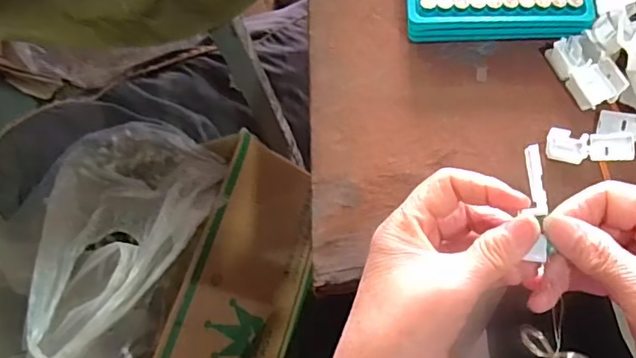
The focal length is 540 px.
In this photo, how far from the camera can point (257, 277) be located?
0.648m

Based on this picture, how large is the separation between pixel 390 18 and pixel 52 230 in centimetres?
38.6

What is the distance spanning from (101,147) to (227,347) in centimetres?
32.2

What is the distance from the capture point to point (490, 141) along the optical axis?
0.355 meters

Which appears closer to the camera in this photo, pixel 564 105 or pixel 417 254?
pixel 417 254

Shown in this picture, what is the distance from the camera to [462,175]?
0.257 metres

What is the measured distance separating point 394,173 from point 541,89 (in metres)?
0.122

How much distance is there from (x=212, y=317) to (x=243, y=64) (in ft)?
0.982

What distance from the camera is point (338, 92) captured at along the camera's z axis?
0.394 m

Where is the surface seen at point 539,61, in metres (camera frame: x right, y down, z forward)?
(0.163, -0.086, 0.378)

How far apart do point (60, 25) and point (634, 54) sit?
1.846 feet

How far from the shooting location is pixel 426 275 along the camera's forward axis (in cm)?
23.6

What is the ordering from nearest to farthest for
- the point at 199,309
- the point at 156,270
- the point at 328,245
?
the point at 328,245
the point at 156,270
the point at 199,309

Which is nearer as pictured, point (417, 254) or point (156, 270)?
point (417, 254)

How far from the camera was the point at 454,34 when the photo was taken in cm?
39.0

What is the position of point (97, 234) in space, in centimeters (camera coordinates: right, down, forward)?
(-19.7, 5.4, 55.6)

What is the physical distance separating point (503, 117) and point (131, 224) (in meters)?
0.374

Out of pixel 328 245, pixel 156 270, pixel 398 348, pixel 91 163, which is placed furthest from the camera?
pixel 91 163

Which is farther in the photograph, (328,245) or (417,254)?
(328,245)

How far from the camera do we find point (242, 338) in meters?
0.623

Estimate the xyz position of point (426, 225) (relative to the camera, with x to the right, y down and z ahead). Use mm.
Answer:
(54, 22, 258)

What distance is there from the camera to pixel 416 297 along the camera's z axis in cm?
23.0

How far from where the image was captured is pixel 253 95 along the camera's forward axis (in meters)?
0.733
